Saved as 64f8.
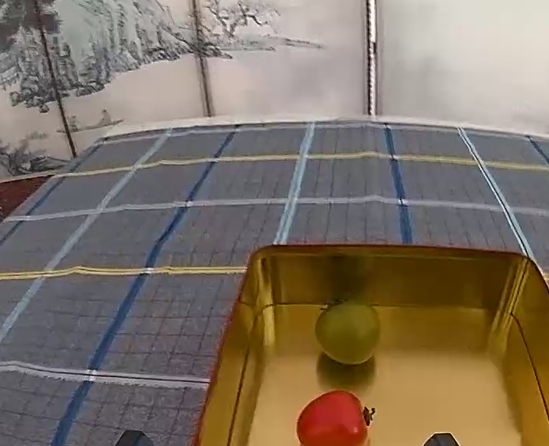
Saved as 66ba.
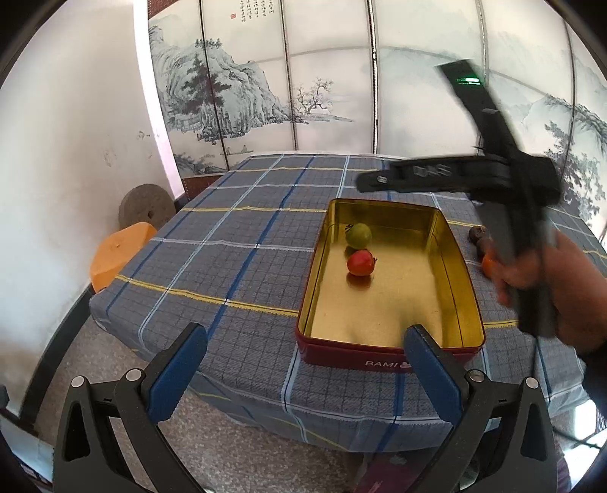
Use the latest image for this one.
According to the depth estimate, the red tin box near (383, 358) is 6.9 inches from the camera.
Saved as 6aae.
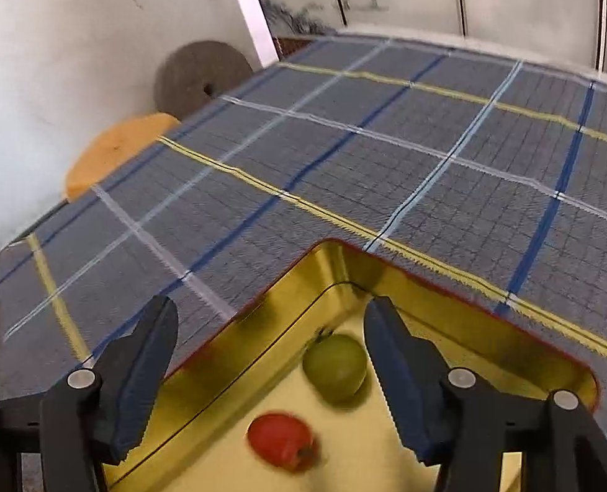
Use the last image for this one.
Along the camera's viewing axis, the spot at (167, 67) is 54.9 inches out.
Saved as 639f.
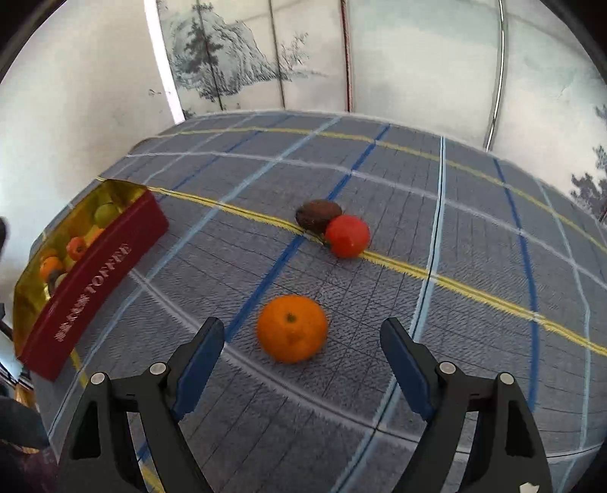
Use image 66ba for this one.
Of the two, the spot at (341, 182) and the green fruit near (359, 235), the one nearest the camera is the green fruit near (359, 235).
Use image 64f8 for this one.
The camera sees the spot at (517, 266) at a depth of 9.8 inches.
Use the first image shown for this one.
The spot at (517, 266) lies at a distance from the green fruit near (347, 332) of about 4.6 inches.
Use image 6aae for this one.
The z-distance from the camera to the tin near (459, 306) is 6.9 inches.
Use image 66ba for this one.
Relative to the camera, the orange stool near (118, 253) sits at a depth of 25.7 inches.
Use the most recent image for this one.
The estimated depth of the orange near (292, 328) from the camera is 4.3 inches.
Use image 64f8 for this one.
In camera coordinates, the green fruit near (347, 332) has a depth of 9.4 inches.
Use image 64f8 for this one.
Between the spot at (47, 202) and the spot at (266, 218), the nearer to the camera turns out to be the spot at (266, 218).
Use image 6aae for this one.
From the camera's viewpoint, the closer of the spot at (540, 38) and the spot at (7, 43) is the spot at (540, 38).
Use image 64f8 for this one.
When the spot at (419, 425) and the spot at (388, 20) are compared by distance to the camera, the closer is the spot at (419, 425).
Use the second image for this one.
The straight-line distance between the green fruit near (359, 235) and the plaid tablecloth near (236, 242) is 7.6 inches.
